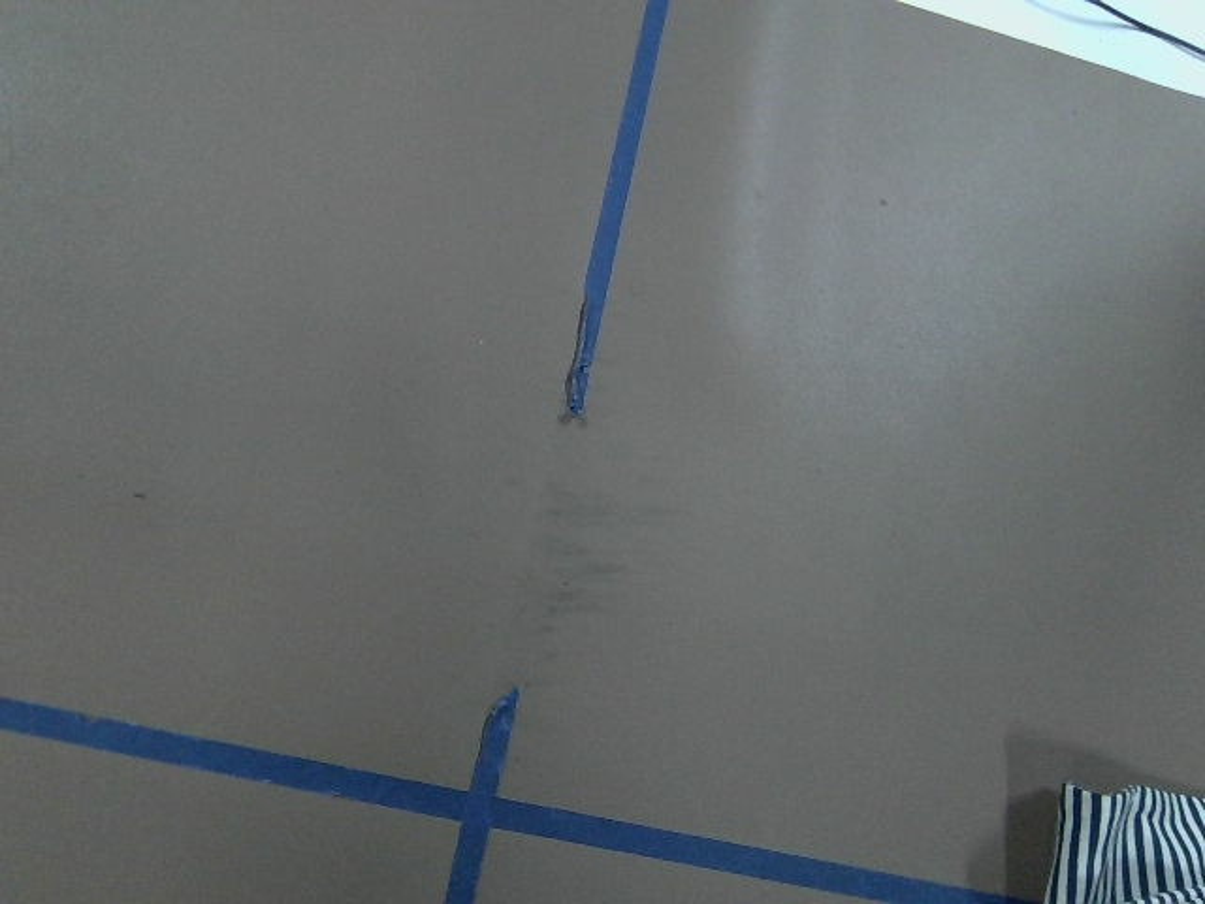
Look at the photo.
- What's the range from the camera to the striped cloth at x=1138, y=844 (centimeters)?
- about 34.0 centimetres
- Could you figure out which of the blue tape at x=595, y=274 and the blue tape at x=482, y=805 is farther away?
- the blue tape at x=595, y=274
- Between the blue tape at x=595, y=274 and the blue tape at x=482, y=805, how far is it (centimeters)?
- about 21.2 centimetres
